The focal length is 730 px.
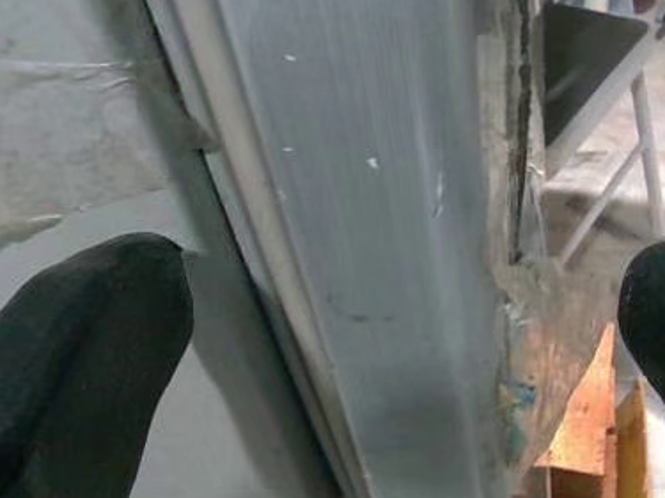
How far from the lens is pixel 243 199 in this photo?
10.3cm

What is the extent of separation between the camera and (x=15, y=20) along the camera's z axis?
8.8cm

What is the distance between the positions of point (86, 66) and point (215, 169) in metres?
0.022

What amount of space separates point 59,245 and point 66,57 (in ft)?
0.080

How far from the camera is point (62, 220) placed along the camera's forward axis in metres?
0.097

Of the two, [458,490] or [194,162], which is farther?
[458,490]

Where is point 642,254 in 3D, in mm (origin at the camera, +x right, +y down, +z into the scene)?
(45, 1, 103)

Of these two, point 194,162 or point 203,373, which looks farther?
point 203,373

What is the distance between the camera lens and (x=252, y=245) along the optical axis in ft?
0.360

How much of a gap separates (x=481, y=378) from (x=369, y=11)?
0.070 metres

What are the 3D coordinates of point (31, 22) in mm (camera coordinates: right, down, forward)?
(-36, -27, 88)

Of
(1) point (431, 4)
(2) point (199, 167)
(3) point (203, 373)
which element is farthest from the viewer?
(3) point (203, 373)

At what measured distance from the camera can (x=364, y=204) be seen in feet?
0.327

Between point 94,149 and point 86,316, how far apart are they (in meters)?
0.030

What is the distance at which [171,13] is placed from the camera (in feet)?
0.282

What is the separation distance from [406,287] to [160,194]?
0.038 meters

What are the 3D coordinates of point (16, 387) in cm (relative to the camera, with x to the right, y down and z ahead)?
(-2.8, 1.2, 6.5)

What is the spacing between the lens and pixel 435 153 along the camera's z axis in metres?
0.094

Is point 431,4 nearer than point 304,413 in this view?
Yes

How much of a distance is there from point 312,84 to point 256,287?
41mm

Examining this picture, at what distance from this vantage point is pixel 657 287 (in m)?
0.095

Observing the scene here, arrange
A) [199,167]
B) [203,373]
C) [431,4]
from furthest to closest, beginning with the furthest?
1. [203,373]
2. [199,167]
3. [431,4]

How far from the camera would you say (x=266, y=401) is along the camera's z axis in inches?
5.22
